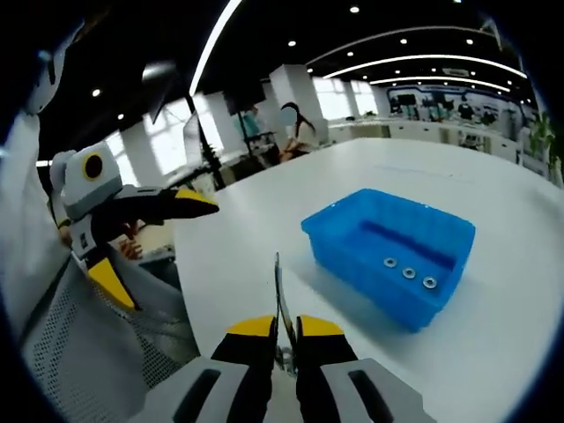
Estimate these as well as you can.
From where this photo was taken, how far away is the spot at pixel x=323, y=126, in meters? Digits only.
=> 2.18
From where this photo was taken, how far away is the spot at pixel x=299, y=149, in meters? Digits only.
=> 2.06
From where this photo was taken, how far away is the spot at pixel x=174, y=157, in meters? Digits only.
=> 3.35
